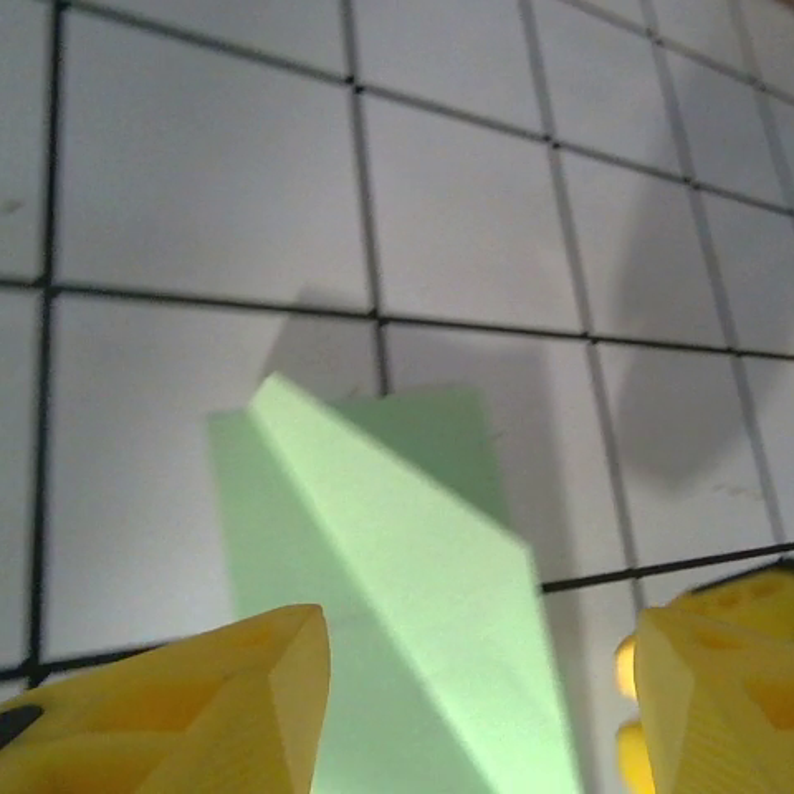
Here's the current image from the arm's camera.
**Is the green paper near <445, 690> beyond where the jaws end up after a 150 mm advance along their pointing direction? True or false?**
false

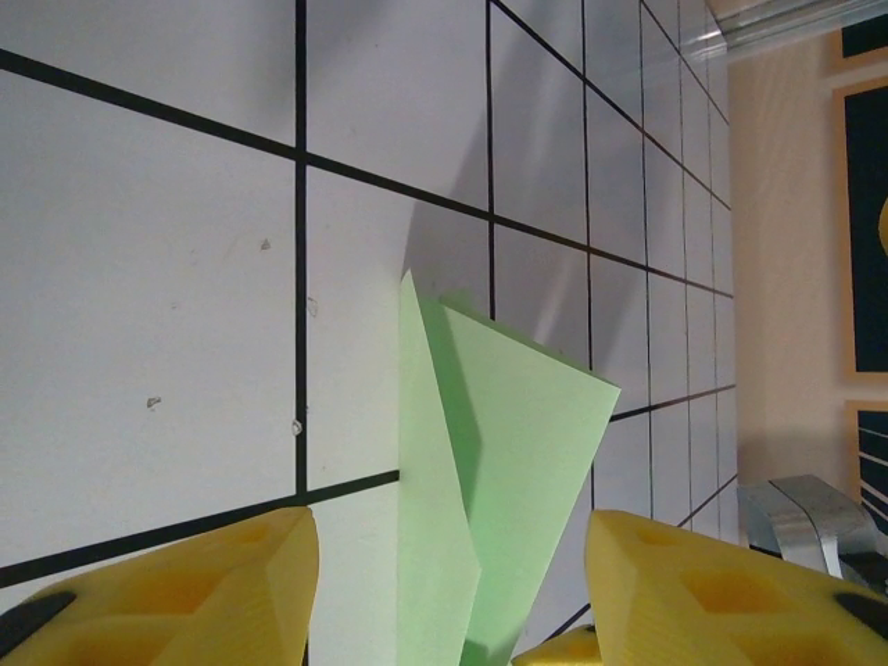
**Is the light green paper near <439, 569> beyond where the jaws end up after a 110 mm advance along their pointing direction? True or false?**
false

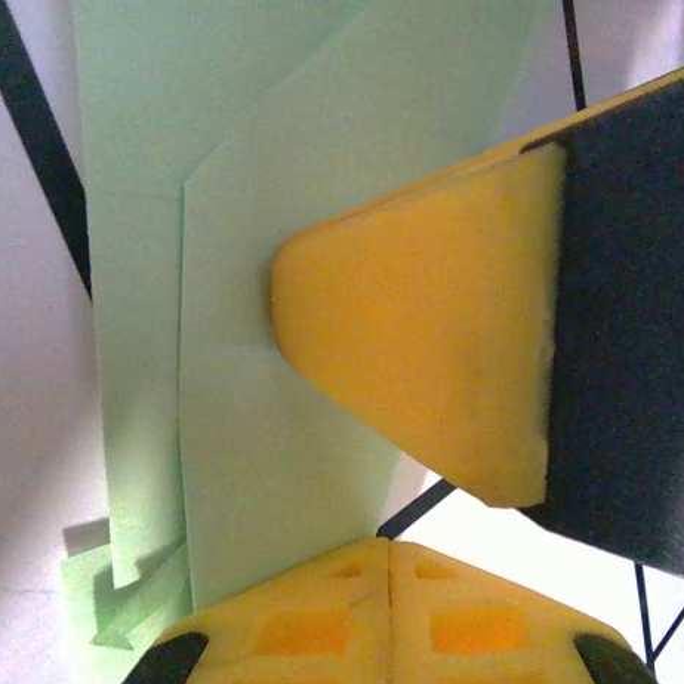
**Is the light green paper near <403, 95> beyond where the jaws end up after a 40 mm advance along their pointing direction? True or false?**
false

